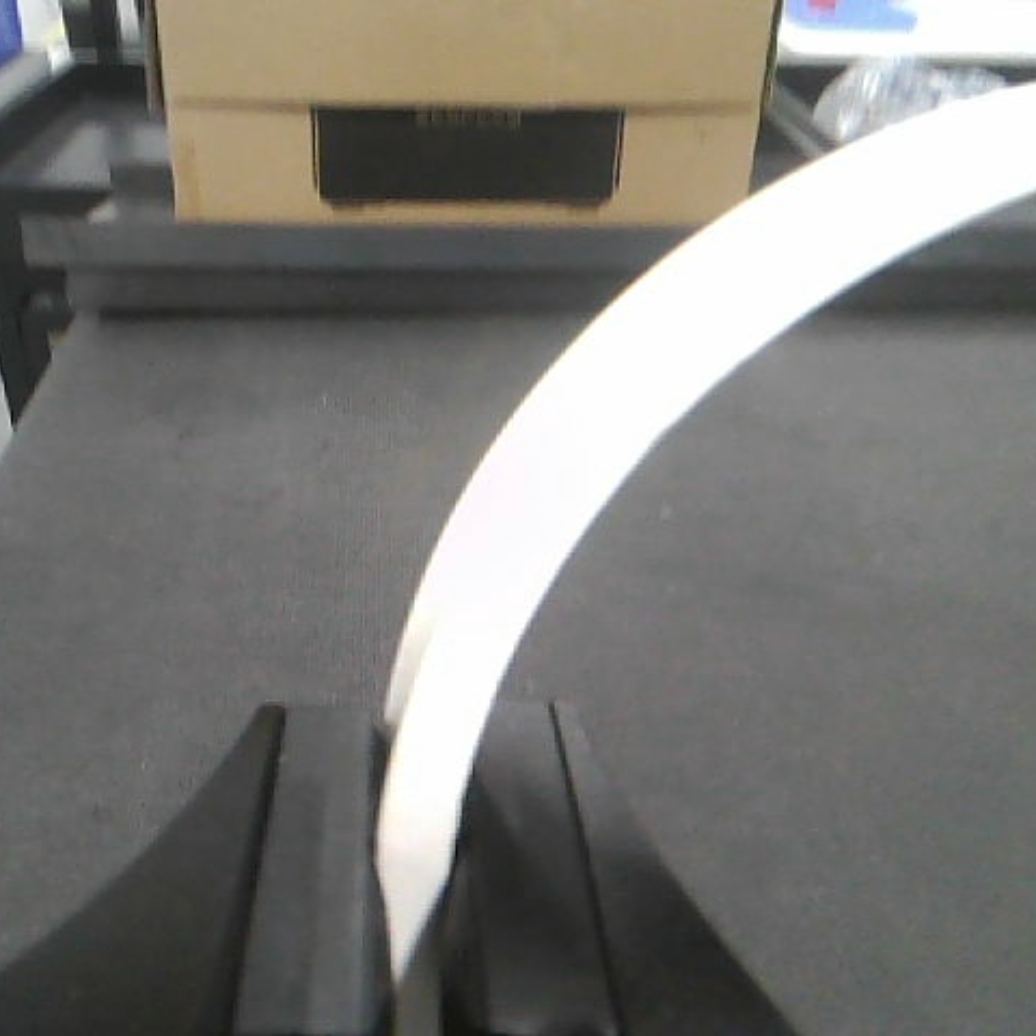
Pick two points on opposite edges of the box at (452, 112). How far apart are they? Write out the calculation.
True size ≈ 46.4 cm
Opposite edges: (167, 112), (758, 112)
Size in pixels = 758 - 167 = 591 px
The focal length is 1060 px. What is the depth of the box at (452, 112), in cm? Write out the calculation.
Distance from the camera = focal length × true size / size in pixels = 1060 × 46.4 / 591 = 83.2 cm
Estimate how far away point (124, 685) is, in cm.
54.3
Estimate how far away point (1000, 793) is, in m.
0.488
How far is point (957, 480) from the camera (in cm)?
70.5
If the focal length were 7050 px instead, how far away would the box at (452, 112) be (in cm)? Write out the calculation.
Distance from the camera = focal length × true size / size in pixels = 7050 × 46.4 / 591 = 553.5 cm
